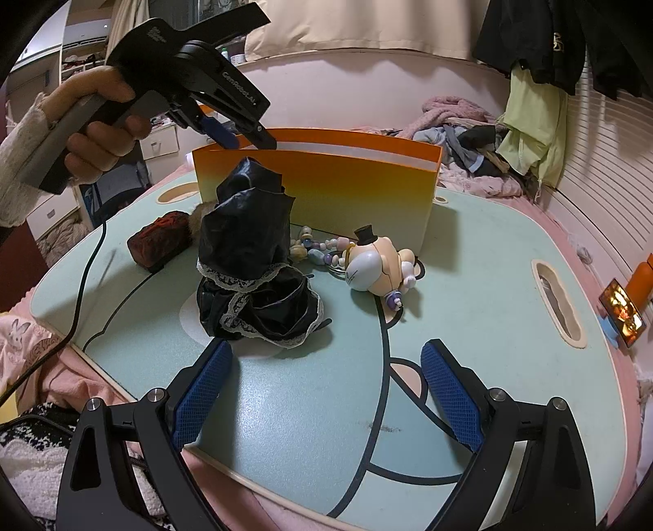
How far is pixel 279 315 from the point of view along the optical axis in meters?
0.122

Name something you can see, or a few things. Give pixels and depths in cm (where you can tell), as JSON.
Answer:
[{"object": "bead string", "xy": [322, 246]}, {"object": "top hat", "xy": [366, 235]}, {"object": "mint green table", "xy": [489, 286], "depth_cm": 16.7}]

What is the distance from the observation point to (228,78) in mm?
124

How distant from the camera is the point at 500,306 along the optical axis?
0.492ft

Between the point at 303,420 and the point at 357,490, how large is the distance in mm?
41

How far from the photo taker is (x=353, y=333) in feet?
0.449

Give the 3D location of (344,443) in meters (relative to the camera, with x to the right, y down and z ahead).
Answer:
(0.006, 0.072, 0.090)

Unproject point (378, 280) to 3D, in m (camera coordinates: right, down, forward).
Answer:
(0.028, 0.002, 0.139)

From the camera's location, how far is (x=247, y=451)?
8.5 cm

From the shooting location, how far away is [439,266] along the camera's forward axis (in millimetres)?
184

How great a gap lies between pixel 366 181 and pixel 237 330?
0.421ft

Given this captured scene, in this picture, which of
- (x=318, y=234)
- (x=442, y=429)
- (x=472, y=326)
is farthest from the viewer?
(x=318, y=234)

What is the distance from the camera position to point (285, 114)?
3.581ft

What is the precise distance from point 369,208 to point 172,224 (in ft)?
0.542

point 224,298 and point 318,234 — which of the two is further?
point 318,234

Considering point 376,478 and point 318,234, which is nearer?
point 376,478

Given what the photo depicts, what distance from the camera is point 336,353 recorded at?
0.127m

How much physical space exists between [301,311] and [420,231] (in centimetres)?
10.8
